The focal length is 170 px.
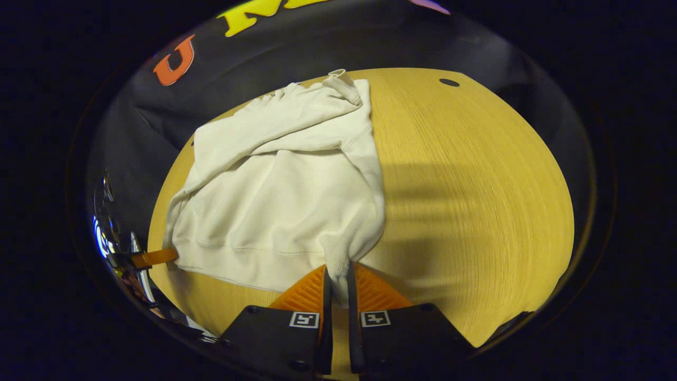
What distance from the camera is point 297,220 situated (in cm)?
16.5

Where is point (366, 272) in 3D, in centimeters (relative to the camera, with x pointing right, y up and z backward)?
(2.1, -6.9, -12.0)

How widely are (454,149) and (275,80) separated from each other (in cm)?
56.7

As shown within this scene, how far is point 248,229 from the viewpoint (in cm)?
16.4

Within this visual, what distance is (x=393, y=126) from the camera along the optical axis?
214 mm

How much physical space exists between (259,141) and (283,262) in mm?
197

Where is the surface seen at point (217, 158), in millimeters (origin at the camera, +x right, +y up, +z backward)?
(-217, 73, -239)

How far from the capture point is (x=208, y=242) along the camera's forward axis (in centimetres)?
16.3

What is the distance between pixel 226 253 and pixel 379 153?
23.3 cm

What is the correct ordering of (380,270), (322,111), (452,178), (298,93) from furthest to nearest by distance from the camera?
(298,93) → (322,111) → (452,178) → (380,270)

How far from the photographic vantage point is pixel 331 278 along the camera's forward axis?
0.121 m

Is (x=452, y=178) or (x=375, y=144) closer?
(x=452, y=178)

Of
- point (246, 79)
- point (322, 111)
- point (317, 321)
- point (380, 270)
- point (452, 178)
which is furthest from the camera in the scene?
point (246, 79)

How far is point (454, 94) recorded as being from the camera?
23.3 centimetres

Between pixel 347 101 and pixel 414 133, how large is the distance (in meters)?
0.115

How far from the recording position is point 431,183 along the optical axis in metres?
0.158

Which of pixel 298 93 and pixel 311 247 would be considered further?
pixel 298 93

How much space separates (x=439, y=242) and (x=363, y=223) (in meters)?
0.073

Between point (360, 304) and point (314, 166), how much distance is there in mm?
170

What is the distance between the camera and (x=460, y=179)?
150mm

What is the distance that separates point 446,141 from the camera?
179 millimetres

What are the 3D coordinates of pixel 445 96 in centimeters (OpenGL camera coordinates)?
(20.9, 22.1, -23.3)

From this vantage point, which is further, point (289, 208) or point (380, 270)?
point (289, 208)
